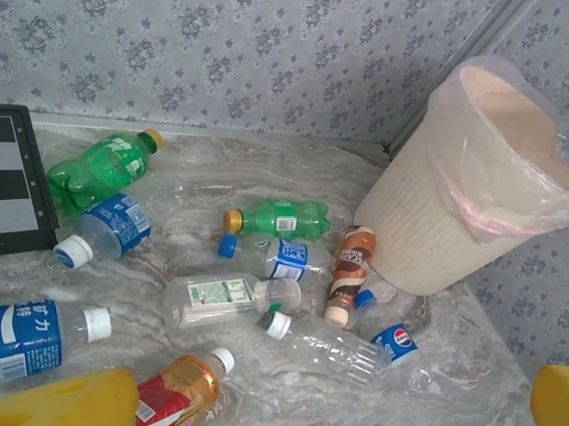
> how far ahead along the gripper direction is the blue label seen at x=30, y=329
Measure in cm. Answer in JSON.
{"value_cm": 19.0}
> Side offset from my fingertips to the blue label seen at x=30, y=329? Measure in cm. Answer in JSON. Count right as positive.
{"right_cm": -25.0}
